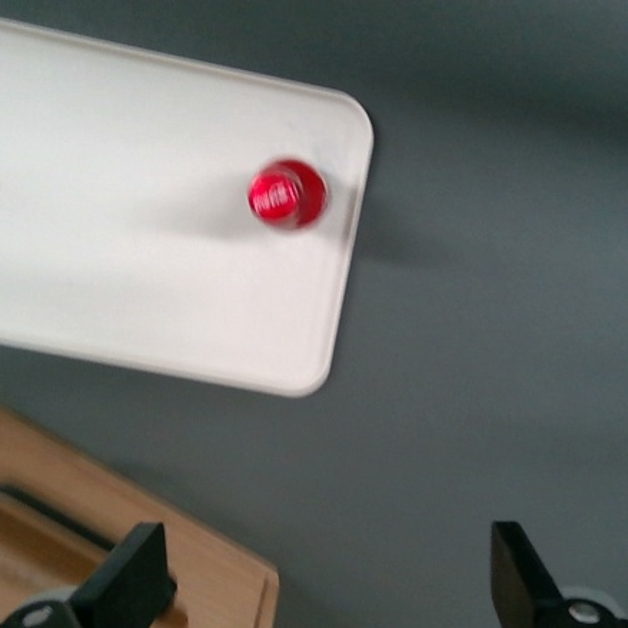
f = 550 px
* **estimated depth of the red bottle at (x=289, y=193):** 308mm
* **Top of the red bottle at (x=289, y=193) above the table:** 183mm
